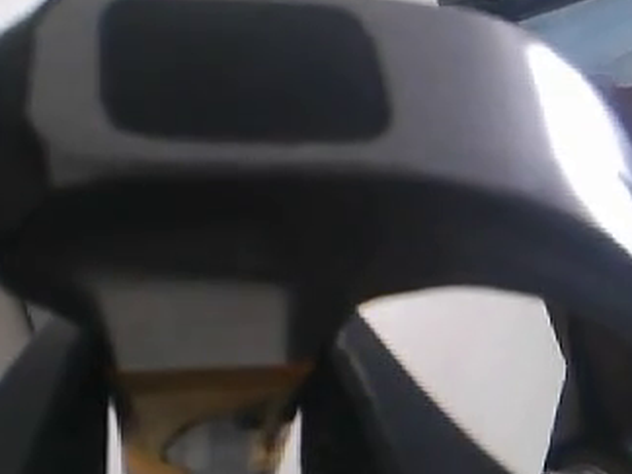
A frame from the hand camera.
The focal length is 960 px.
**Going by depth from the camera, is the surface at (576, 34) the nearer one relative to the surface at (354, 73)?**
no

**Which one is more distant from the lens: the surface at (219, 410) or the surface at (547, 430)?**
the surface at (547, 430)

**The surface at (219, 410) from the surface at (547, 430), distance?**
0.861 meters

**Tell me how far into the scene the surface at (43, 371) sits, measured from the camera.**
0.096 meters

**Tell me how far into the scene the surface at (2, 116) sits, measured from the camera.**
0.059 meters

